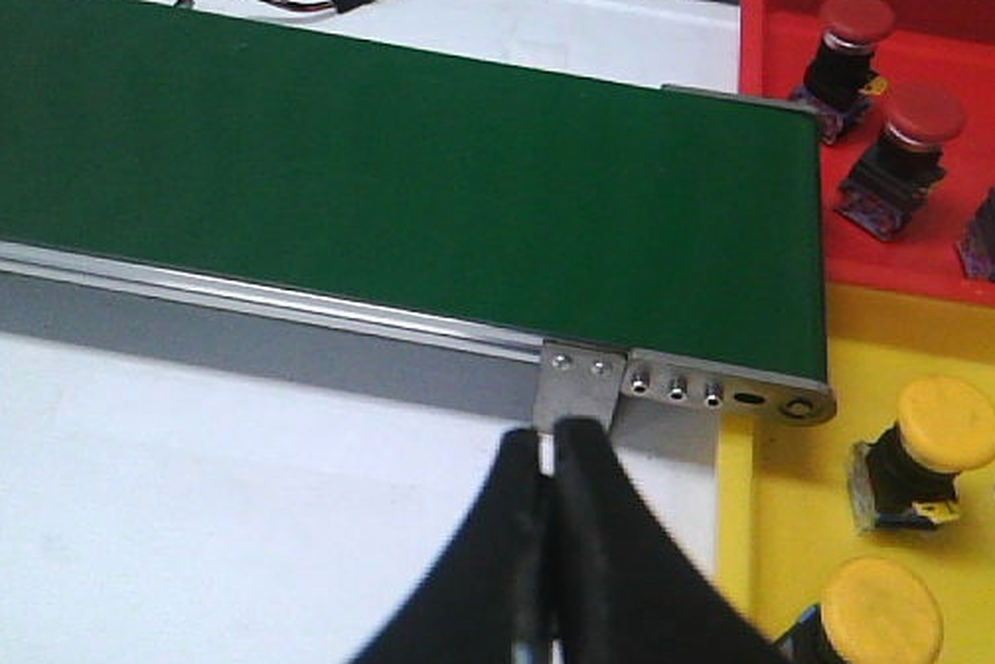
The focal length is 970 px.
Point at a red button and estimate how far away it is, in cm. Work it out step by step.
Position in the image: (857, 18)
Edges: (820, 18), (895, 18)
Apparent size = 895 - 820 = 75 px
True size: about 3.7 cm
Distance = focal length * true size / apparent size = 970 * 3.7 / 75 = 47.9 cm
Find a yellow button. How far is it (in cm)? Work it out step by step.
Position in the image: (879, 613)
Edges: (822, 619), (940, 619)
Apparent size = 940 - 822 = 118 px
True size: about 3.6 cm
Distance = focal length * true size / apparent size = 970 * 3.6 / 118 = 29.6 cm
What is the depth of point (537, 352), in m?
0.379
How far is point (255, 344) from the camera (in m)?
0.442
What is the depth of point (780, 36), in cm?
60.6
